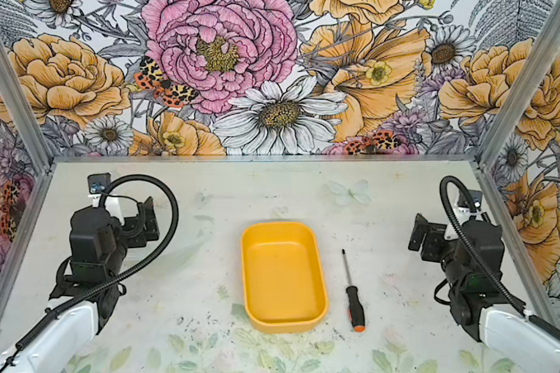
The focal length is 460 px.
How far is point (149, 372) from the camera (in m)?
0.881
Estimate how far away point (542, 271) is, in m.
1.058
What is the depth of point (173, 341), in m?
0.916
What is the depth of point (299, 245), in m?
1.049
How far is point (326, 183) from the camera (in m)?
1.192
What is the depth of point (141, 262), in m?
0.641
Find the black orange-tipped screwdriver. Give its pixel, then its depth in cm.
(357, 318), 92.4 cm
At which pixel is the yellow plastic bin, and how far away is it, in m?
(285, 289), 0.978 m
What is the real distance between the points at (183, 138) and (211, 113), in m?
0.119
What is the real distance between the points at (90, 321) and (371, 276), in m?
0.625
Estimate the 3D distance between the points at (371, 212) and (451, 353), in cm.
37.4
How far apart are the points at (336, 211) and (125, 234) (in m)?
0.561
